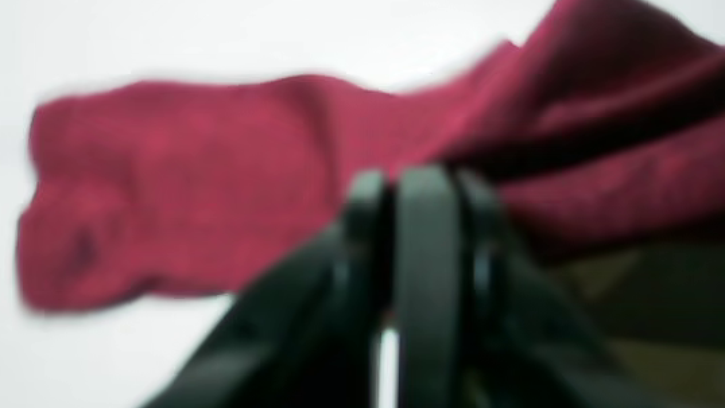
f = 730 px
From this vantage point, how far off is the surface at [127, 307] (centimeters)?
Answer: Around 25.9 cm
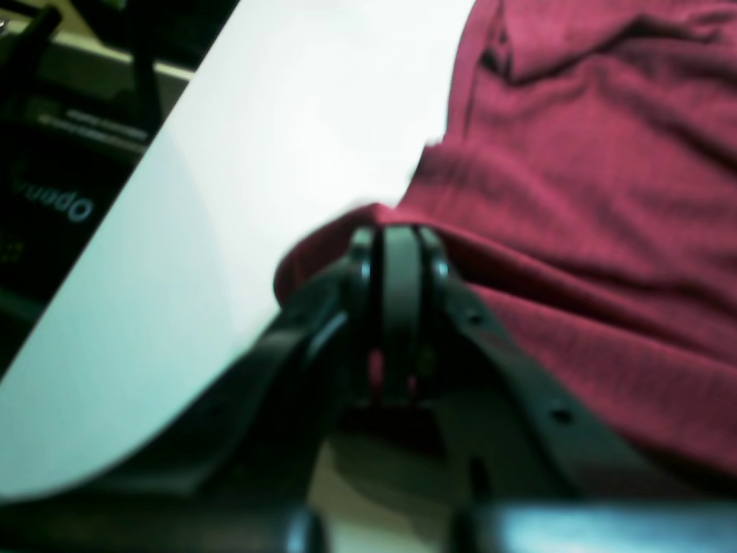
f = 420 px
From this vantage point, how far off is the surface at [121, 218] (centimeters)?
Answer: Around 24.3 cm
